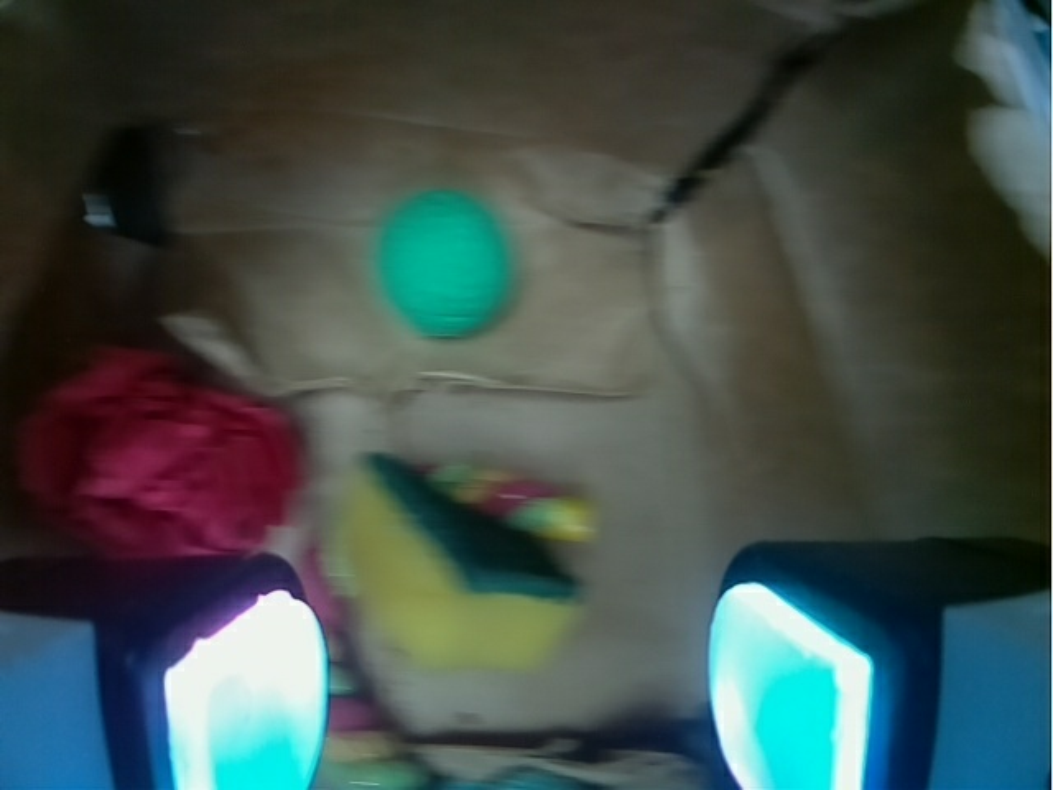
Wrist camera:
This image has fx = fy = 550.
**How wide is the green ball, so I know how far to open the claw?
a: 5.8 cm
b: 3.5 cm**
b

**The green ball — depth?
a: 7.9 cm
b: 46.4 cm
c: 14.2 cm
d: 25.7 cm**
c

